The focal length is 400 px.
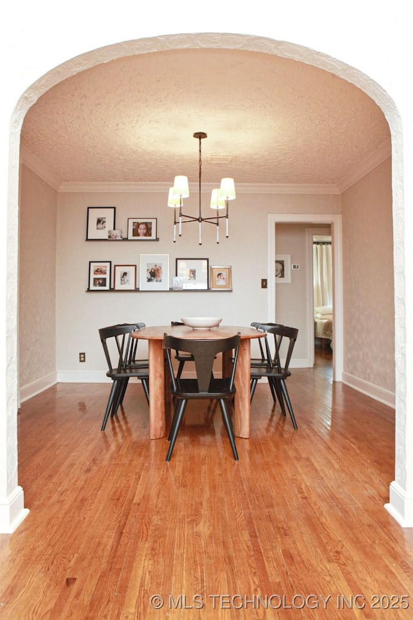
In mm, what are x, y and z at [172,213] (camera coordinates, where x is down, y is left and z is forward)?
(-1210, 425, 5031)

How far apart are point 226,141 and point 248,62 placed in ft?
4.17

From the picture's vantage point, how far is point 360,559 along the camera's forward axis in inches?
58.5

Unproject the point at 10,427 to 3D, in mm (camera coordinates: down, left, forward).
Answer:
(517, 864, 1770)

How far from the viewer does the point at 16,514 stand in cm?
176

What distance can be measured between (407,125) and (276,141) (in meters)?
2.12

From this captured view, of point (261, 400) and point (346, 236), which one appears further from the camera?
point (346, 236)

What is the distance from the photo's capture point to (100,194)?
199 inches

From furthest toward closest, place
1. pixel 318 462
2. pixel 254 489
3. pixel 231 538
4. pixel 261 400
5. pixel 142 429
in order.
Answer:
1. pixel 261 400
2. pixel 142 429
3. pixel 318 462
4. pixel 254 489
5. pixel 231 538

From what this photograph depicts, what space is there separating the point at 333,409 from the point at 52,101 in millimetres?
3421

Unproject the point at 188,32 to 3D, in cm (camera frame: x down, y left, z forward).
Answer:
(-120, 8, 174)

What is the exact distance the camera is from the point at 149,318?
16.6 feet

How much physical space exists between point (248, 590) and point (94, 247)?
14.4 ft

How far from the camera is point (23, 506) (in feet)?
6.12

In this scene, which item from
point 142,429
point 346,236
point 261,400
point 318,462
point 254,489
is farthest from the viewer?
point 346,236

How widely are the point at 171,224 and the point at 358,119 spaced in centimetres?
250

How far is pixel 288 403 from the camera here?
10.2ft

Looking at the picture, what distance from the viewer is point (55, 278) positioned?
4984 millimetres

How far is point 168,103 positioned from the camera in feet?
9.84

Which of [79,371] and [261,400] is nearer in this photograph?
[261,400]

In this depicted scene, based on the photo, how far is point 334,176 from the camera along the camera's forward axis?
470 cm

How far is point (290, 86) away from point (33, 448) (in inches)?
119

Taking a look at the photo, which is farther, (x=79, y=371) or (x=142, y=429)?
(x=79, y=371)
